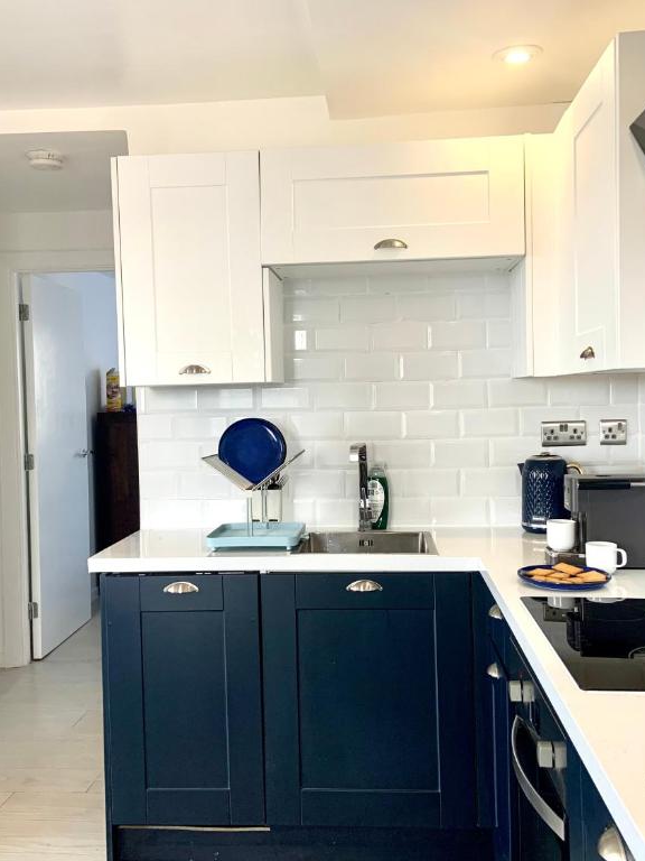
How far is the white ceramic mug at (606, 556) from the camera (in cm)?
212.5
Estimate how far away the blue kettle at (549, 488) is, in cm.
277.9
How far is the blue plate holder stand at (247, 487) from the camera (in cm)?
284.8
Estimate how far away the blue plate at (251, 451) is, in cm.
291.4
